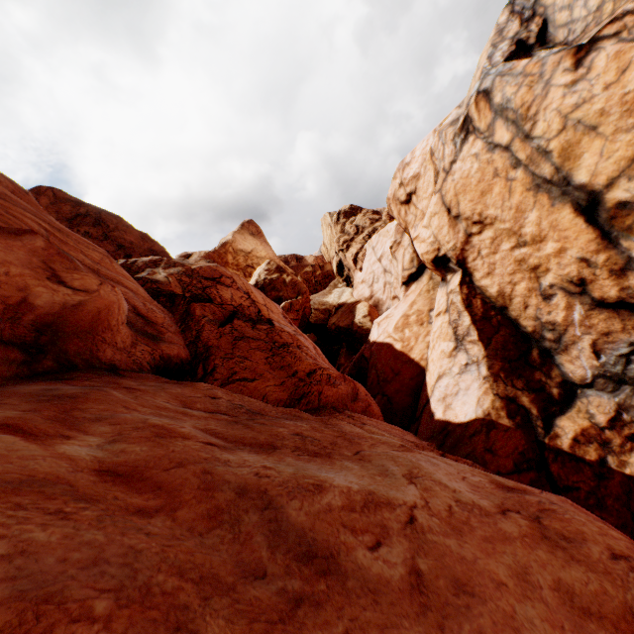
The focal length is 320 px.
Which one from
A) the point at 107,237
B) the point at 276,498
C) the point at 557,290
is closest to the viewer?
the point at 276,498

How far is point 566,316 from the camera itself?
13.2m

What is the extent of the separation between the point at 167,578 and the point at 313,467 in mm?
2936

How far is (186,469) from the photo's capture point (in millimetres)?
4160

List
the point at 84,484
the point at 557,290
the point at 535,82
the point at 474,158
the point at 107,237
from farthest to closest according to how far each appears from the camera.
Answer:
1. the point at 107,237
2. the point at 474,158
3. the point at 557,290
4. the point at 535,82
5. the point at 84,484

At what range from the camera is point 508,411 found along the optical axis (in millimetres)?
13062

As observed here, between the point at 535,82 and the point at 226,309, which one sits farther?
the point at 226,309

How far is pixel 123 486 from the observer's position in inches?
137

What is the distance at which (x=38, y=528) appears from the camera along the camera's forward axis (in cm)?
246

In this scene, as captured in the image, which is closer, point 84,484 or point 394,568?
point 84,484

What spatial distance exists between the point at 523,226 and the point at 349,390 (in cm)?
1047

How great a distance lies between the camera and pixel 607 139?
10.3 m

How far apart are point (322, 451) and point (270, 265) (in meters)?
39.4

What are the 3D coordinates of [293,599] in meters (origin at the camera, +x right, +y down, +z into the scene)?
(-0.22, 2.62, 2.93)

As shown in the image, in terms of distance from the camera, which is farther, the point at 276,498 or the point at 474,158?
the point at 474,158

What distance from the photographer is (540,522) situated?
567cm

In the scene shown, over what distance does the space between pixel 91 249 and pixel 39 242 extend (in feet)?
19.4

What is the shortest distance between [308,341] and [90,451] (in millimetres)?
18390

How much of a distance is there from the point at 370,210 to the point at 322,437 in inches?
2258

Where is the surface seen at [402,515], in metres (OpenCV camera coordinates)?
(1.18, 2.74, 4.37)

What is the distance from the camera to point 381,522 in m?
4.16

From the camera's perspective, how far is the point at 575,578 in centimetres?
455

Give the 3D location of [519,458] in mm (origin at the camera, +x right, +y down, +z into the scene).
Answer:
(7549, 5260, 11812)
